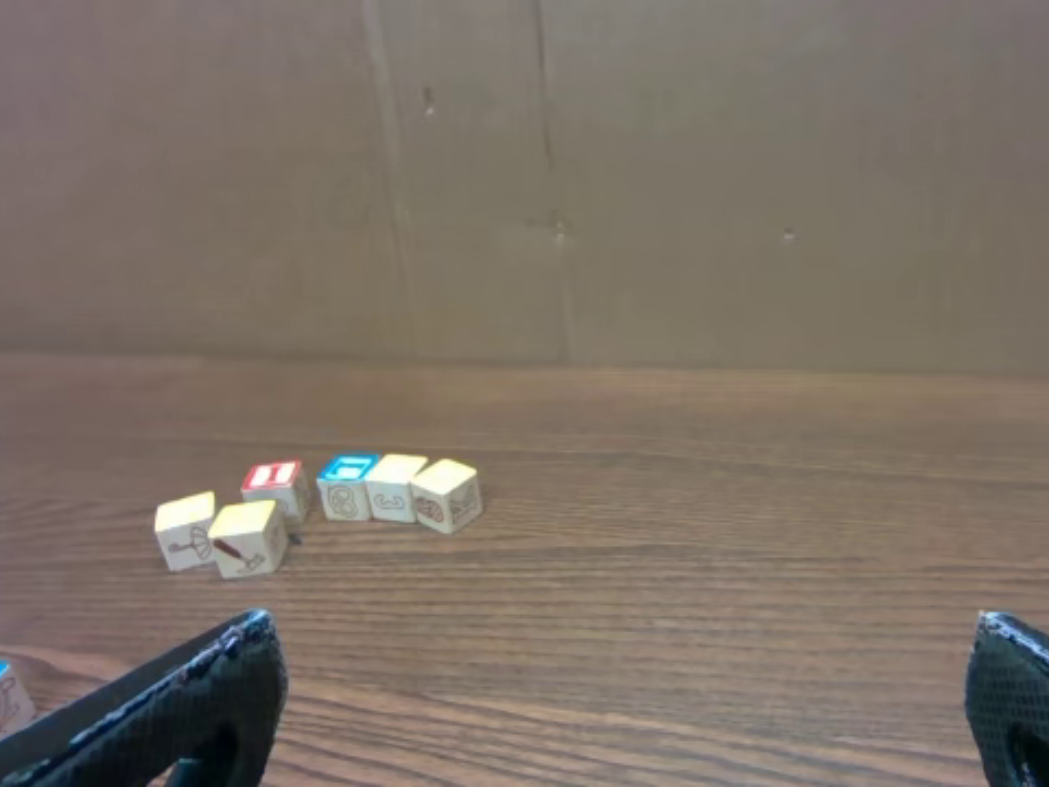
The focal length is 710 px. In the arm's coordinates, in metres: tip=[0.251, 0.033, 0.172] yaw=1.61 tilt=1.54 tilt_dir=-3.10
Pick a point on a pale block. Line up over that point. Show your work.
Pale block: at (182, 514)
Going straight down, the gripper lands: below the picture
Offset right in the picture ≈ -0.262 m
Offset up in the picture ≈ 0.261 m
Picture right, in the arm's axes = (cos(yaw), sin(yaw)) = (cos(1.61), sin(1.61)) = (-0.039, 0.999)
Picture up, in the arm's axes = (-sin(yaw), cos(yaw)) = (-0.999, -0.039)
Move = offset right × picture right + offset up × picture up = -0.262 × (-0.039, 0.999) + 0.261 × (-0.999, -0.039) = (-0.251, -0.272) m
Target = tip + move = (0.251, 0.033) + (-0.251, -0.272) = (0.000, -0.239) m
Length of the move = √((-0.251)² + (-0.272)²) = 0.370 m
Lined up already (within 0.02 m)? 0.370 ≥ 0.02, so no
